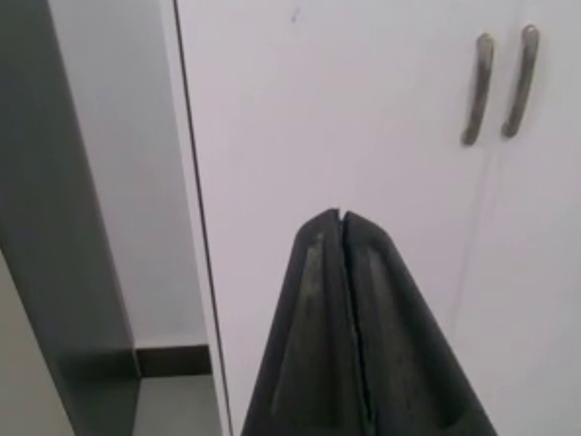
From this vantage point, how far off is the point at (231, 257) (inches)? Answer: Approx. 22.8 inches.
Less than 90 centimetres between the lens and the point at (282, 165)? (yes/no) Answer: Yes.
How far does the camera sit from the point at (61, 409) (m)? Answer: Approx. 0.688 metres.
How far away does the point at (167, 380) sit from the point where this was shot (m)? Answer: Approx. 1.006 metres.
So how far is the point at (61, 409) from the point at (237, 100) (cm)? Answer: Approx. 41.7 centimetres.
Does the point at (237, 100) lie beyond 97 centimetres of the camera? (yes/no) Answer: No.
